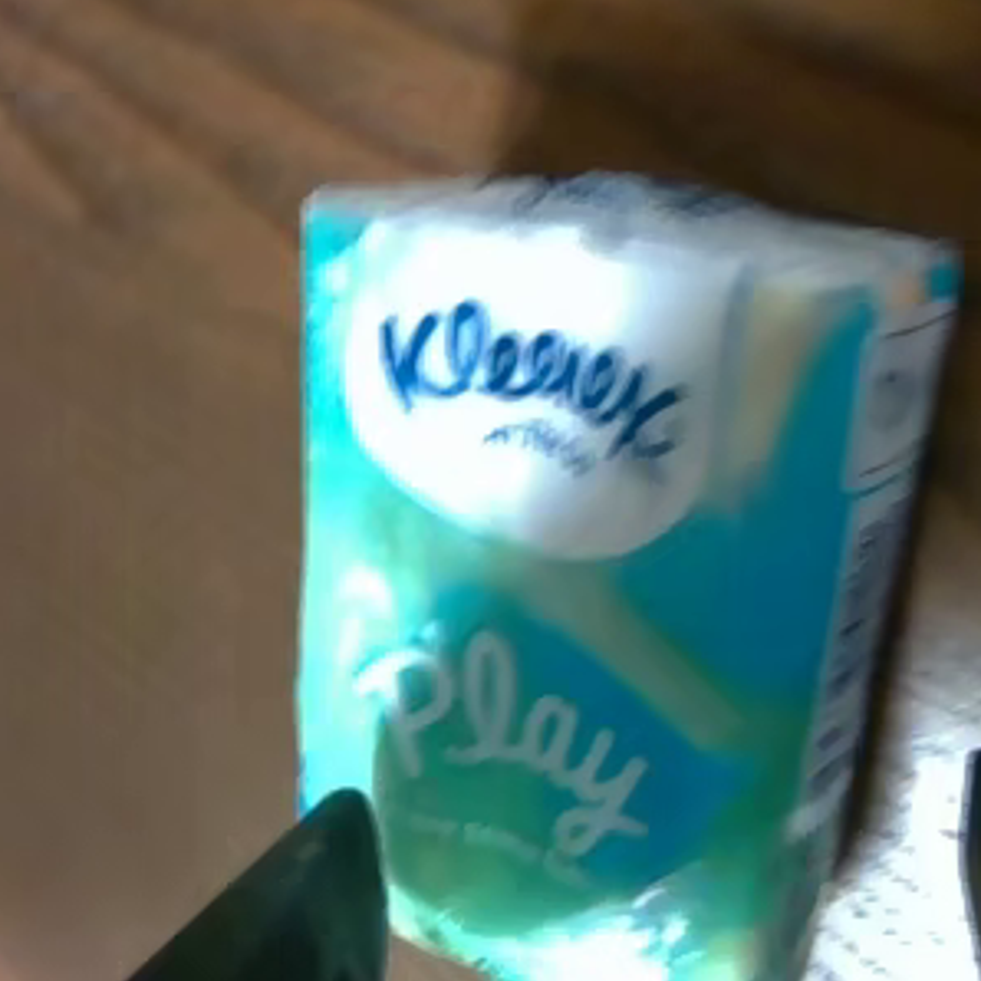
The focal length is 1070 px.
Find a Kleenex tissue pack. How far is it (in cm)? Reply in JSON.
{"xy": [623, 357], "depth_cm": 7.8}
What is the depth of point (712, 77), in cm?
10.1
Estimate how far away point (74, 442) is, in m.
0.173
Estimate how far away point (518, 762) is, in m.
0.090
